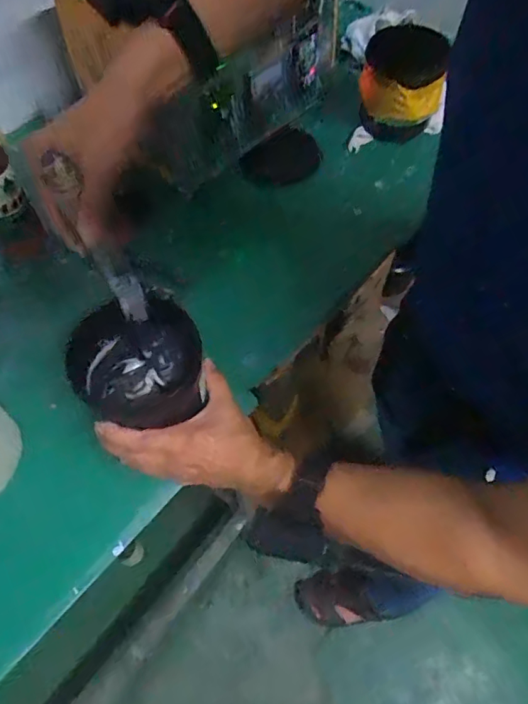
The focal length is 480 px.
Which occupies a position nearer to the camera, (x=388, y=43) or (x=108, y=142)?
(x=108, y=142)

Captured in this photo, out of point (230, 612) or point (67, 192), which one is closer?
point (67, 192)

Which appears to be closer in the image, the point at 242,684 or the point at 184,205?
the point at 184,205

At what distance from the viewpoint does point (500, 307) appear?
57.8 centimetres

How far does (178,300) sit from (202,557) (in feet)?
1.901

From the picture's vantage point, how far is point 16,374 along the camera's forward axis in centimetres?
63.4

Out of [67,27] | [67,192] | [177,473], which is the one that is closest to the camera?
[67,192]

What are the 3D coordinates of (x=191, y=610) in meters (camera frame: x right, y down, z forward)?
(-0.172, 0.613, 1.149)

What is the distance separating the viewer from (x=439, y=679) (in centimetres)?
102.6

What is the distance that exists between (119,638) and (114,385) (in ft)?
2.427

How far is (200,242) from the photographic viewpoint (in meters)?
0.788

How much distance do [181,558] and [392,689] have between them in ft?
1.726

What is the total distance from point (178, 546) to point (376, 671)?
50.7 centimetres

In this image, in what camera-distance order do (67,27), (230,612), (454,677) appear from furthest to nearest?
(230,612) > (454,677) > (67,27)

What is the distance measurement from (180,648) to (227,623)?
0.386 ft

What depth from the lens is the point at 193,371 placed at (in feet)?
1.554

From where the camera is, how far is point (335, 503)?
0.399 metres

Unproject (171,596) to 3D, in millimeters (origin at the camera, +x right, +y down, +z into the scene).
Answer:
(-191, 508, 1004)

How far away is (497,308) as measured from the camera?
22.75 inches

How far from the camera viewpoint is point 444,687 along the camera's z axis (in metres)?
1.020

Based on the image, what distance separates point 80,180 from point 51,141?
0.034 m

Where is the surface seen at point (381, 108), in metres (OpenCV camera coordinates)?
(0.180, -0.374, 0.742)

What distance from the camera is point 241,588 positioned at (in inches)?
46.95
